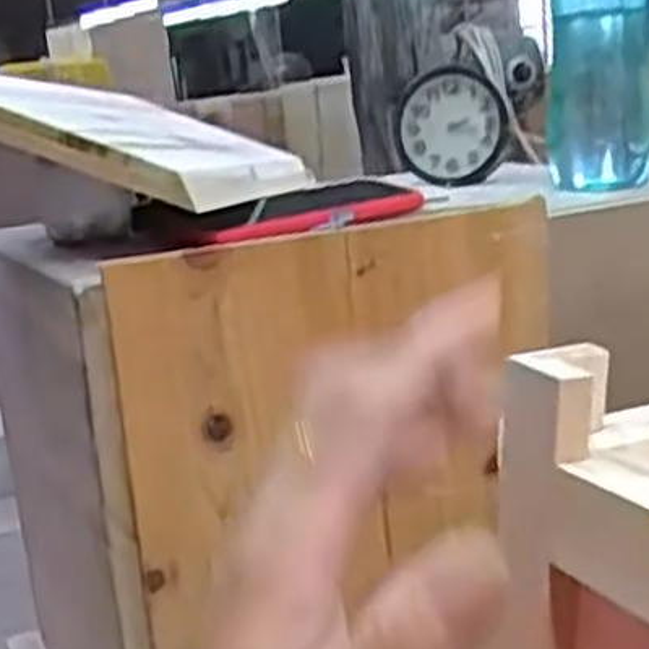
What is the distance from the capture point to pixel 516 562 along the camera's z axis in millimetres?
281

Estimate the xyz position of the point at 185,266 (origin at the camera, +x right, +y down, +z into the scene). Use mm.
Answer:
(-77, -31, 635)

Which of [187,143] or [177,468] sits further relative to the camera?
[187,143]

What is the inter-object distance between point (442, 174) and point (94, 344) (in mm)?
410

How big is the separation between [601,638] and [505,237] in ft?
1.575

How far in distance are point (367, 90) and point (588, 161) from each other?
3.853ft

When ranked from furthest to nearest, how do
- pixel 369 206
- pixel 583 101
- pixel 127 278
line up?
1. pixel 583 101
2. pixel 369 206
3. pixel 127 278

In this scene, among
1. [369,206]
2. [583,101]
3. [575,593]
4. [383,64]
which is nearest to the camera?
[575,593]

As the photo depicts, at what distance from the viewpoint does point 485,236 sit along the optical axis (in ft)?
2.350

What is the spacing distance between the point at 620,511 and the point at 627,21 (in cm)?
64.2

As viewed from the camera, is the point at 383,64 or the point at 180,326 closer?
the point at 180,326

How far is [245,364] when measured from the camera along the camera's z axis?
2.143 feet

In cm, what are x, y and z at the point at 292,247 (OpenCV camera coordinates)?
(-1.8, -4.2, 64.3)

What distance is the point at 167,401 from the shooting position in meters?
0.655

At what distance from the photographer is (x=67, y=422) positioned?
0.692m

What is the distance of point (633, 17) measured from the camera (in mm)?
822

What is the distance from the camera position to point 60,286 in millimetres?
647

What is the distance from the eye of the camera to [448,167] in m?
0.951

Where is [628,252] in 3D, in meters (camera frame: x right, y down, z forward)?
(0.204, -0.048, 0.780)

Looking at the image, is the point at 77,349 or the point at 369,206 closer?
the point at 77,349

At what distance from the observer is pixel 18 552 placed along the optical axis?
178.1cm

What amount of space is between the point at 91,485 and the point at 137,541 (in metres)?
0.046

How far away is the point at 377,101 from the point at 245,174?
120.4 centimetres
